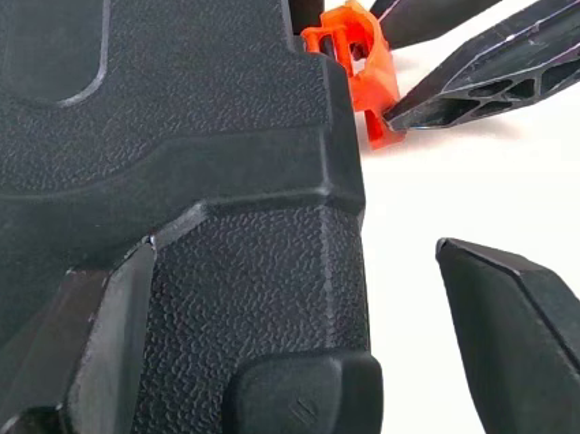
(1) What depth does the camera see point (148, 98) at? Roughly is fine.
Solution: Its depth is about 12cm.
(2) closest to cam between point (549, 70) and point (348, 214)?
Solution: It's point (348, 214).
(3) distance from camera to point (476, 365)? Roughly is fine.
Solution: It's roughly 9cm from the lens.
